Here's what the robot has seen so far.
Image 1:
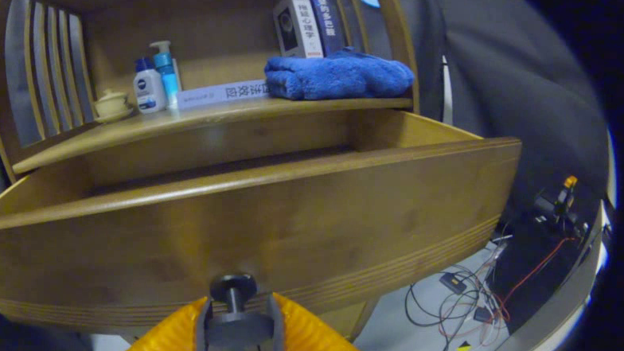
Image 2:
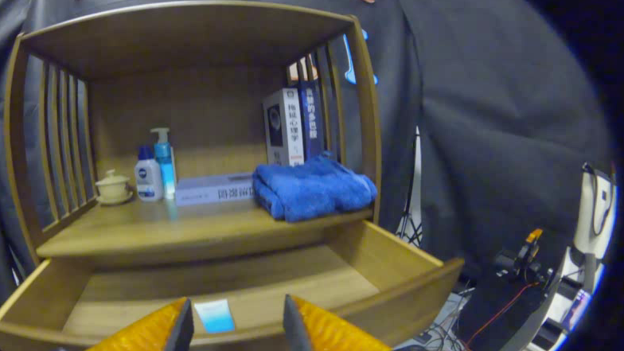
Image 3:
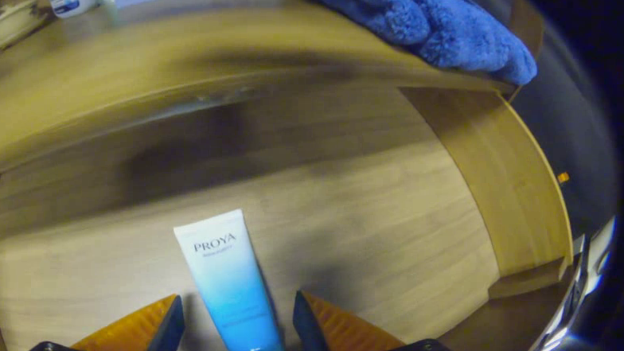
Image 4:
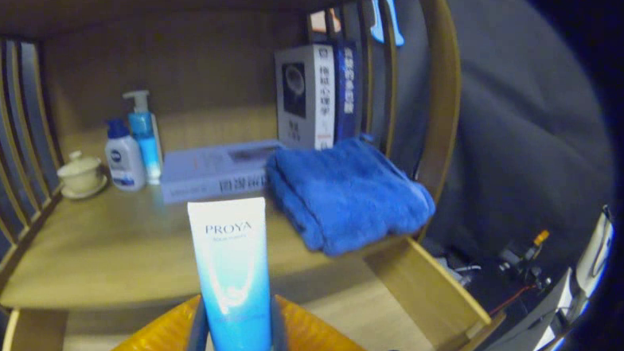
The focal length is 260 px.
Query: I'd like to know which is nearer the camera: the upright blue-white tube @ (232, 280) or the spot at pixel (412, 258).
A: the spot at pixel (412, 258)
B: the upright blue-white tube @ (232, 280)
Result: B: the upright blue-white tube @ (232, 280)
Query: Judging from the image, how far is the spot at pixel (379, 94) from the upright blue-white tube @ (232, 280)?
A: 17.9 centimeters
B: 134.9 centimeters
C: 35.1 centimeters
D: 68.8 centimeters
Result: C: 35.1 centimeters
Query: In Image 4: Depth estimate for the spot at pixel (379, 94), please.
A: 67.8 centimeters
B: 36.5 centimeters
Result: B: 36.5 centimeters
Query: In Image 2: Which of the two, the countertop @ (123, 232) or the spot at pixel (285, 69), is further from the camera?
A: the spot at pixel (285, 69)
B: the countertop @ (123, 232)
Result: A: the spot at pixel (285, 69)
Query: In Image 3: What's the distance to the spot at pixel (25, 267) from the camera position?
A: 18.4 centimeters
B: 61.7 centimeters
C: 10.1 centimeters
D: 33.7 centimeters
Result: C: 10.1 centimeters
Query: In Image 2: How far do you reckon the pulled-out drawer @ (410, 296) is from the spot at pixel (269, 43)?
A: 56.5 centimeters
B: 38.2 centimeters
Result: A: 56.5 centimeters
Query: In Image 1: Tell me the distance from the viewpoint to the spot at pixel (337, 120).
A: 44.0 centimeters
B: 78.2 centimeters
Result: A: 44.0 centimeters
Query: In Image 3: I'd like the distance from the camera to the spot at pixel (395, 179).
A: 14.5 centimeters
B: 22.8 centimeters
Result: B: 22.8 centimeters
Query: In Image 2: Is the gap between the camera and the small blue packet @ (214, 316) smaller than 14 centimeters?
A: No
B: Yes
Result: A: No
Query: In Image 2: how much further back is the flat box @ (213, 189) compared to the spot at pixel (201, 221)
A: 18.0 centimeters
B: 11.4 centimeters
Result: B: 11.4 centimeters
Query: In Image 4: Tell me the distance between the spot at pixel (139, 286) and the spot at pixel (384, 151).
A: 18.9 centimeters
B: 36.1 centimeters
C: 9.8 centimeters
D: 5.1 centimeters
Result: B: 36.1 centimeters
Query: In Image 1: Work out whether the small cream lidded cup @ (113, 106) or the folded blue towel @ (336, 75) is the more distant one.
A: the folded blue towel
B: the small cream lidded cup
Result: B: the small cream lidded cup
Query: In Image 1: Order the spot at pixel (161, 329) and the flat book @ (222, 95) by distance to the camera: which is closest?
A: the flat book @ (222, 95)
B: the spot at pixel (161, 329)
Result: B: the spot at pixel (161, 329)
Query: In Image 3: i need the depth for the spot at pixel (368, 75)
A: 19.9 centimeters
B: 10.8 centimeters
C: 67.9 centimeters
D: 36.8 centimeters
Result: B: 10.8 centimeters
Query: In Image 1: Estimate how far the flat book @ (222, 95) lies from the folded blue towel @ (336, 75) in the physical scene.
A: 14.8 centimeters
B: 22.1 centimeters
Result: B: 22.1 centimeters
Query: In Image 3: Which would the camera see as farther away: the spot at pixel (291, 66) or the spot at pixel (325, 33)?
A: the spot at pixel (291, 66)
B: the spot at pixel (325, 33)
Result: B: the spot at pixel (325, 33)
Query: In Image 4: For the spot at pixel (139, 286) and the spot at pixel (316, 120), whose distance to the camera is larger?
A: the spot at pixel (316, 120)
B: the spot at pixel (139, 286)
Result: A: the spot at pixel (316, 120)
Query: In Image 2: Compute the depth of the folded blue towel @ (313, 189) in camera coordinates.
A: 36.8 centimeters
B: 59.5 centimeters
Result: A: 36.8 centimeters
